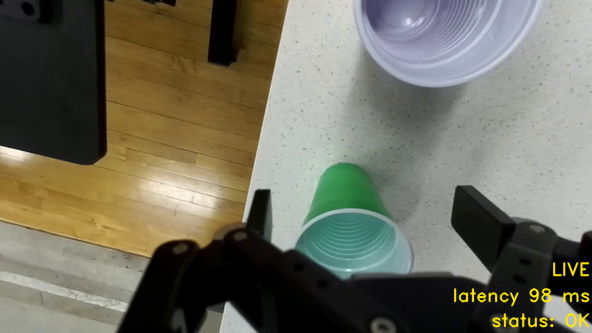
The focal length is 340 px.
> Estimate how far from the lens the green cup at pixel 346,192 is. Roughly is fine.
26 cm
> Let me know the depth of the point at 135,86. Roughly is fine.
117 cm
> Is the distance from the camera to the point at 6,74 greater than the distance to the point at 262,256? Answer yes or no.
yes
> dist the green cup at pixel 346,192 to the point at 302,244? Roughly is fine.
5 cm
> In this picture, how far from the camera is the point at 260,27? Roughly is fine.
106 cm
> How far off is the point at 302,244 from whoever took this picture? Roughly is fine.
27 cm
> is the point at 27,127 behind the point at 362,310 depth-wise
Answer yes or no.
yes
